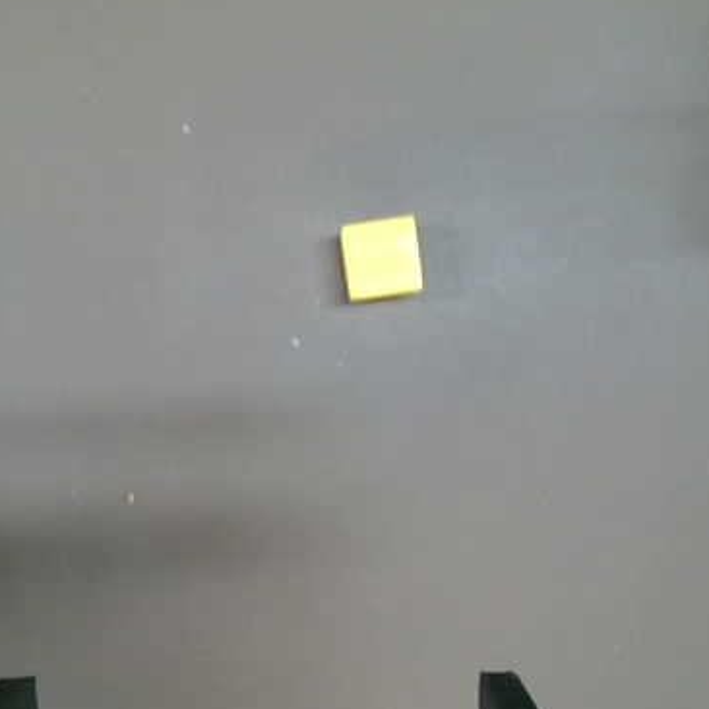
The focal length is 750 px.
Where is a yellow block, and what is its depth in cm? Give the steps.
Pixel: (378, 246)
Edge pixels: (376, 219), (387, 298)
Size in the image = √((387 − 376)² + (298 − 219)²) = 80 px
True size ≈ 5.3 cm
Distance from the camera = focal length × true size / size in the image = 750 × 5.3 / 80 = 49.7 cm
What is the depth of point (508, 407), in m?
0.557
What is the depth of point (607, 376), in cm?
55.1
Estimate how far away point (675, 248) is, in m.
0.538
